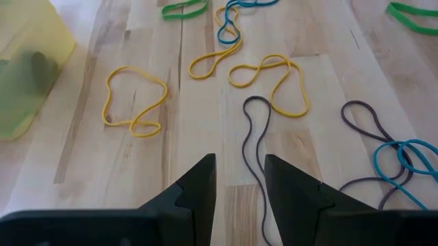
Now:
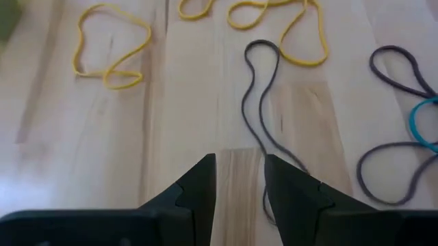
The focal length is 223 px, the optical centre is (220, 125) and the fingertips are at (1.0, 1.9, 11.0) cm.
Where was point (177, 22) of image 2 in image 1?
[188, 81]
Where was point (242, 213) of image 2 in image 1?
[245, 239]
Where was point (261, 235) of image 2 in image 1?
out of view
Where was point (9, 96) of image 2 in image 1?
[49, 142]
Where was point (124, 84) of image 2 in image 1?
[146, 133]
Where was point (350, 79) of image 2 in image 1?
[327, 127]
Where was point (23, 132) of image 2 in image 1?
[60, 174]
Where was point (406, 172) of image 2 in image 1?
[373, 202]
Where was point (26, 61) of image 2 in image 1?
[63, 113]
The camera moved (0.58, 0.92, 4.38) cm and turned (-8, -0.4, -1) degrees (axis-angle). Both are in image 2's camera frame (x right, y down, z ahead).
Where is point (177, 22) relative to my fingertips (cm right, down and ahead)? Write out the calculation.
Match in image 1: (188, 81)
Lens distortion: small
With the camera's turn undone = (188, 81) rotated by (8, 0.4, 1) degrees = (189, 47)
Disparity in y = 47 - 22 = 25 px
Pixels from centre = 47 - 125 = -78 px
Depth = (focal length · move down - pixels from centre · move ahead) / disparity = (223 · 0.92 - (-78) · 4.38) / 25 = (205.16 - (-341.64)) / 25 = 546.8 / 25 = 21.9 cm
Right of the camera = (x - centre x) · depth / focal length = (177 - 220) · 21.9 / 223 = -4.2 cm
Down from the camera = (y - centre y) · depth / focal length = (22 - 125) · 21.9 / 223 = -10.1 cm
Offset = (right, down, depth) - fingertips = (-4.2, -10.1, 21.9) - (1.0, 1.9, 11.0) = (-5.2, -12.0, 10.9) cm
Between the fingers? no
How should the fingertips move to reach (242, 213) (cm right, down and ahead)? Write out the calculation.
Match in image 1: (245, 239)
Lens distortion: small
With the camera's turn undone = (245, 239) rotated by (8, 0.4, 1) degrees = (243, 203)
Disparity in y = 203 - 213 = -10 px
Pixels from centre = 203 - 125 = 78 px
Depth = (focal length · move down - pixels from centre · move ahead) / disparity = (223 · 0.92 - 78 · 4.38) / (-10) = (205.16 - 341.64) / (-10) = -136.48 / (-10) = 13.6 cm
Right of the camera = (x - centre x) · depth / focal length = (242 - 220) · 13.6 / 223 = 1.3 cm
Down from the camera = (y - centre y) · depth / focal length = (213 - 125) · 13.6 / 223 = 5.4 cm
Offset = (right, down, depth) - fingertips = (1.3, 5.4, 13.6) - (1.0, 1.9, 11.0) = (0.3, 3.5, 2.6) cm
Between the fingers? no
